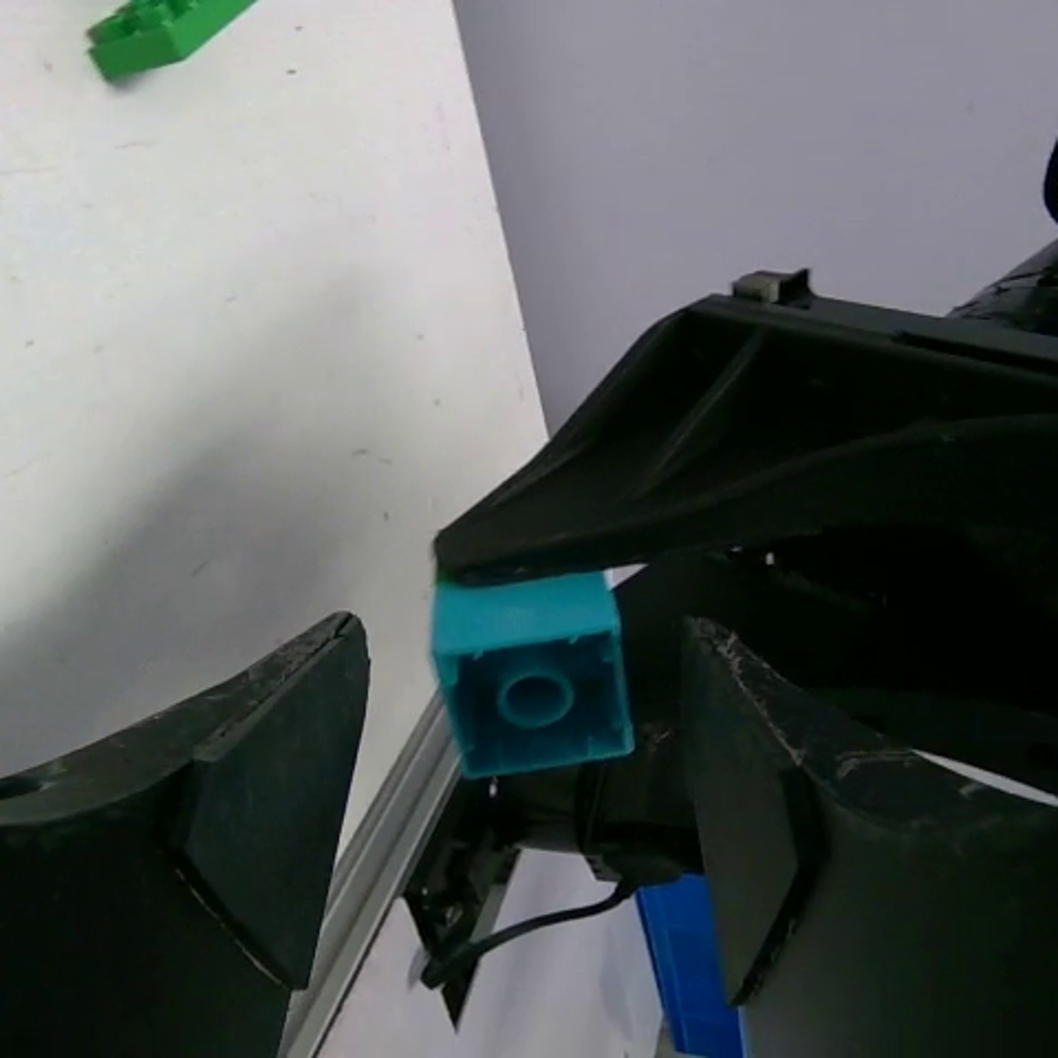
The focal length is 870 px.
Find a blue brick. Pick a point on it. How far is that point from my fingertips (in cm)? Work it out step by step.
Where the fingertips would meet: pixel (520, 634), depth ≈ 14.9 cm
Blue brick: pixel (527, 655), depth ≈ 14.9 cm
Ahead = object depth − fingertip depth = 14.9 − 14.9 = 0.0 cm
Right of the fingertips ≈ 0.1 cm
Down from the fingertips ≈ 0.4 cm
Distance = √(ahead² + right² + down²) = √(0.0² + 0.1² + 0.4²) = 0.4 cm
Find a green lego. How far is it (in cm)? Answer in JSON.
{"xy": [159, 42], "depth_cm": 25.9}
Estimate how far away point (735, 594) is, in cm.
19.5
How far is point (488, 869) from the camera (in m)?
0.511
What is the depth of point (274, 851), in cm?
10.0
